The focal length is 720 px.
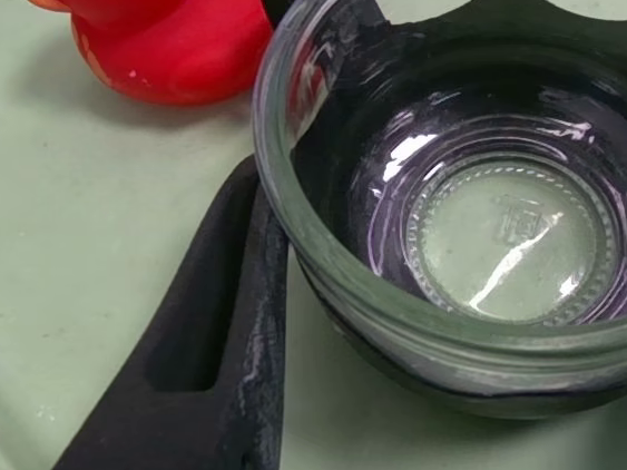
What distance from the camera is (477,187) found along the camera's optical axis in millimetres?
131

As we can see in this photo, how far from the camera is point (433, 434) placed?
0.405 ft

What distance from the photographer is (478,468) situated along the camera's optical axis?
119mm

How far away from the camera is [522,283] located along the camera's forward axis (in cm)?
12.3

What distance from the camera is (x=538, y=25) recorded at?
121mm

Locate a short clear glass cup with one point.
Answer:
(531,157)

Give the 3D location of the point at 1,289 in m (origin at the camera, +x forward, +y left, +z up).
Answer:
(0.152, 0.058, -0.010)

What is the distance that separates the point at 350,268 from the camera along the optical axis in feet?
0.293

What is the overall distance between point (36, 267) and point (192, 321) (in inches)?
2.73

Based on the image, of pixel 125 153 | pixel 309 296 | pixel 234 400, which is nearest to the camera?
pixel 234 400

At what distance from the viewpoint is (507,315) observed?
0.398 feet

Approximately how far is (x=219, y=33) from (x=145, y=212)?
39mm

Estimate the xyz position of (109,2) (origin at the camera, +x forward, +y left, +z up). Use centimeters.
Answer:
(14.2, 3.7, 4.4)

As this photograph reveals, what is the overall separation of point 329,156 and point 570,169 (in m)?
0.044

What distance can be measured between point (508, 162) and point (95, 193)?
0.279ft

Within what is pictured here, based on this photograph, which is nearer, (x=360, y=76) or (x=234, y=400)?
(x=234, y=400)

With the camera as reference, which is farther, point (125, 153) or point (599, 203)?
point (125, 153)

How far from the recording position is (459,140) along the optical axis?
130 millimetres
